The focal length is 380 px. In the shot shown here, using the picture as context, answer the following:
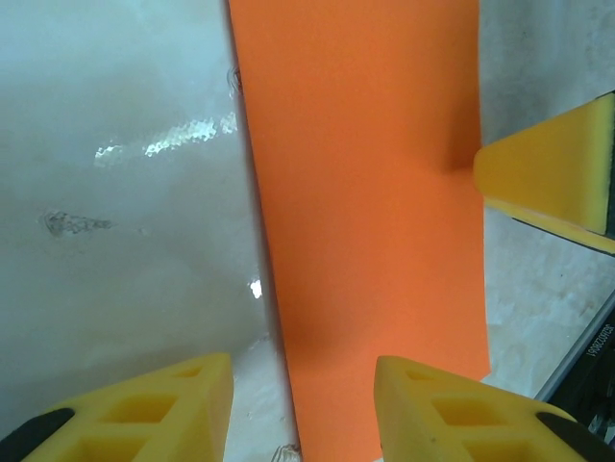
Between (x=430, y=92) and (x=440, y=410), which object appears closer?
(x=440, y=410)

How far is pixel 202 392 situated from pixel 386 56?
4.33 inches

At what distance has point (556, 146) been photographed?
9.3 cm

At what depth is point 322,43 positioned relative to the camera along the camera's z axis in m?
0.106

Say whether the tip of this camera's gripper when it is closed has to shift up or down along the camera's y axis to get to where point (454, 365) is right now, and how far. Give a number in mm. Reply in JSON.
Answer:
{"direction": "down", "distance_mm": 25}

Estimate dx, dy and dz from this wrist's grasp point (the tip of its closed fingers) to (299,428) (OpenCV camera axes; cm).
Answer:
(-0.1, 2.8, 2.6)

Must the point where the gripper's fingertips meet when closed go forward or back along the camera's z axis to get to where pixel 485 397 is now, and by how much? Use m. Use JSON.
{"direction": "back", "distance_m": 0.025}

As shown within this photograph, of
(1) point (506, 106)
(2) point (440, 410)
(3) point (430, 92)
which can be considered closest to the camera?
(2) point (440, 410)

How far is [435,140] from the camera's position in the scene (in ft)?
0.463

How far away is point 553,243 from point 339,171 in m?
0.177

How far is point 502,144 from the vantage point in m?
0.109

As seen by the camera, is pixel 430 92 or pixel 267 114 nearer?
pixel 267 114

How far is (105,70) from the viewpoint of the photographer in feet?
0.256

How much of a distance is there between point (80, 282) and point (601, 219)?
4.71 inches

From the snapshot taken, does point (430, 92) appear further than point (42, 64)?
Yes

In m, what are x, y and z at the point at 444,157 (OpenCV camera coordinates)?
(0.055, -0.030, 0.145)

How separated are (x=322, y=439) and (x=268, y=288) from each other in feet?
0.192

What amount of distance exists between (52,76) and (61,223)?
0.029 m

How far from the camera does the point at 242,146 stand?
9.8 centimetres

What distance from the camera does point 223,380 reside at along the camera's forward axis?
84 millimetres

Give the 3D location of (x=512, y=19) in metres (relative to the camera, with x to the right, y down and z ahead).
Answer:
(0.094, -0.095, 0.166)

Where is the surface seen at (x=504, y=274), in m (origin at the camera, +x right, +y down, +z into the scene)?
(0.103, 0.021, 0.191)

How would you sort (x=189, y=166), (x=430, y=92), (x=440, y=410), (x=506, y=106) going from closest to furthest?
(x=440, y=410) < (x=189, y=166) < (x=430, y=92) < (x=506, y=106)

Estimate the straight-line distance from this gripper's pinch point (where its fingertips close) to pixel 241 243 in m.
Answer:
0.037

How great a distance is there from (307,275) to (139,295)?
0.155 feet

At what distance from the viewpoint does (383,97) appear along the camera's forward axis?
0.402 ft

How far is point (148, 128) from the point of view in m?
0.084
